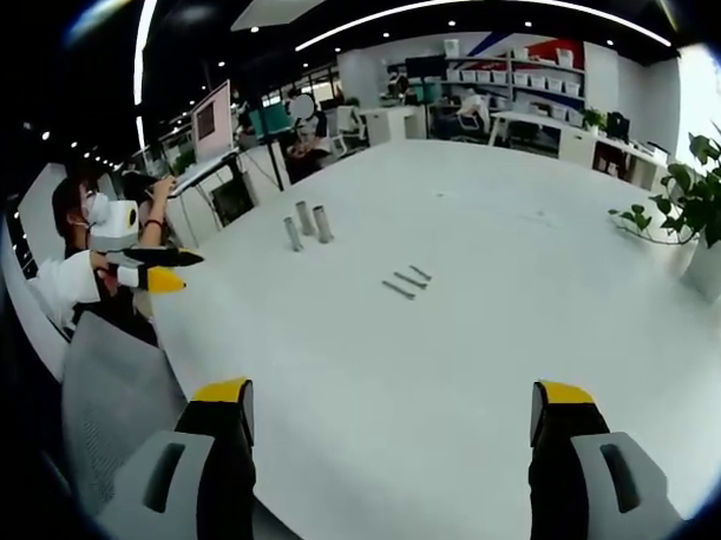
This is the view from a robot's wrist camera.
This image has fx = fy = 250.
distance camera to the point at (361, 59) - 4.10 meters
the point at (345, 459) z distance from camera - 0.17 meters
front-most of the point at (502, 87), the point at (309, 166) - the point at (309, 166)
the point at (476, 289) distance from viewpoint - 0.29 meters
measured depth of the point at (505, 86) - 3.11 meters
